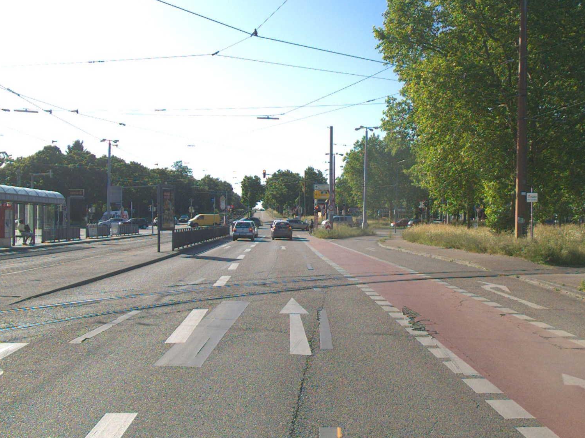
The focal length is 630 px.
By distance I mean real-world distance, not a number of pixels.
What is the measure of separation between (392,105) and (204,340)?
32860 mm

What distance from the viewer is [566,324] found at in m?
9.52

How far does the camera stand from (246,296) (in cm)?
1213

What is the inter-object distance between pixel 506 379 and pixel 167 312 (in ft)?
18.6

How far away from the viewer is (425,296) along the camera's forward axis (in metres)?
12.5

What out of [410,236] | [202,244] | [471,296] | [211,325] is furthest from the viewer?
[410,236]

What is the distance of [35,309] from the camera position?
409 inches

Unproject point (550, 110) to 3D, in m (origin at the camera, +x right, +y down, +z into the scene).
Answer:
(12.86, -5.15, 31.30)

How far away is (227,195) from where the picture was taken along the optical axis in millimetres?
60696

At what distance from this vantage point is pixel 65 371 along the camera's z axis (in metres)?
6.33

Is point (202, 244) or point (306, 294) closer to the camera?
point (306, 294)

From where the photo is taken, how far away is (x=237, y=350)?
24.0ft

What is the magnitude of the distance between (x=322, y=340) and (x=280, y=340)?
54cm

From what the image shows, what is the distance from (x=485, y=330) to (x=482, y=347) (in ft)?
4.33

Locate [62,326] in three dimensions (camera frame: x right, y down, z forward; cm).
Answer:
(-322, 143, 883)

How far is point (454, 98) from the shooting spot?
1186 inches

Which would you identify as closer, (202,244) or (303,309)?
(303,309)

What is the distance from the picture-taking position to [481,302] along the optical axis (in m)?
11.8

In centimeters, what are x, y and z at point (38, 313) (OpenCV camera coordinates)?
(-398, 141, 988)

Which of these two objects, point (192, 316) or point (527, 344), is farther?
point (192, 316)

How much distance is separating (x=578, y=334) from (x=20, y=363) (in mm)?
7099

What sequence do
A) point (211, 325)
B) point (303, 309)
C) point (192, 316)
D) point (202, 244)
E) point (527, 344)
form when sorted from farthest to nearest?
point (202, 244)
point (303, 309)
point (192, 316)
point (211, 325)
point (527, 344)

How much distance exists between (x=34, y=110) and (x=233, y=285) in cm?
3499
